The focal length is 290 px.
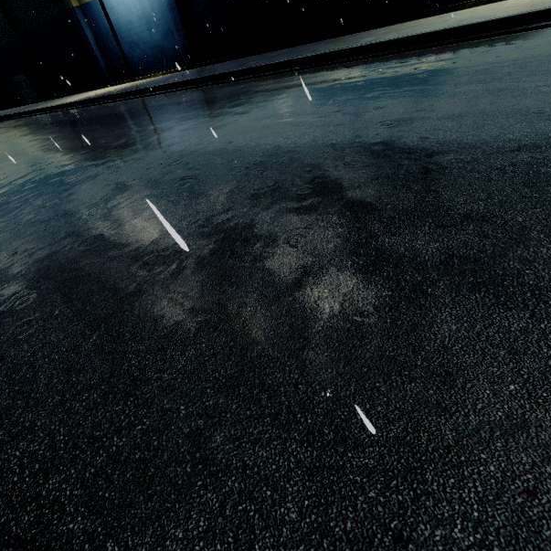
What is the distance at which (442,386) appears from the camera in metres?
1.13

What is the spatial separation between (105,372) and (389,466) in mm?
1377

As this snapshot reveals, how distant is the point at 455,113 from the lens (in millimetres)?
3446

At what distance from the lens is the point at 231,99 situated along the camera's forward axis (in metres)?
7.57

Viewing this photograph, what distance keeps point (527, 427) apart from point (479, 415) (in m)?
0.13

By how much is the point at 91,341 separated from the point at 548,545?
205cm

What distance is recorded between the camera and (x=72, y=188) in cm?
421

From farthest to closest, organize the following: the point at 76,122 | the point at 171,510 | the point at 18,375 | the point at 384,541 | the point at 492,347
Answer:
the point at 76,122
the point at 18,375
the point at 492,347
the point at 171,510
the point at 384,541

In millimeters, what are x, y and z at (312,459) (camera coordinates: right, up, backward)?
(132, -649, -1021)

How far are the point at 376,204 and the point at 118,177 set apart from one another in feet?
12.1

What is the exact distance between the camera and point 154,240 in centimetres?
250

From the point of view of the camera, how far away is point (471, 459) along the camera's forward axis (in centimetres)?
94

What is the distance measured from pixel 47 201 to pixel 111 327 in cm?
334

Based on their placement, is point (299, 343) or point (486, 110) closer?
point (299, 343)

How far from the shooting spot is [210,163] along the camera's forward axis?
3.85 meters

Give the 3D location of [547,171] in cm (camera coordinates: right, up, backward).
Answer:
(195, 74, -215)

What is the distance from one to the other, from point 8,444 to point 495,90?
5637 millimetres

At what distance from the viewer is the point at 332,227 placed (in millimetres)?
2132

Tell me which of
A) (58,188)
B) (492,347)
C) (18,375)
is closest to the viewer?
(492,347)

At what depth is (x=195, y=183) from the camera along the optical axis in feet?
11.1

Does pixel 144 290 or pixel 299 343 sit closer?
pixel 299 343

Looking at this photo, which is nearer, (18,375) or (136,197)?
(18,375)

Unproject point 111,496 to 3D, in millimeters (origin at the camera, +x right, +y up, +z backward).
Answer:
(-599, -811, -1044)
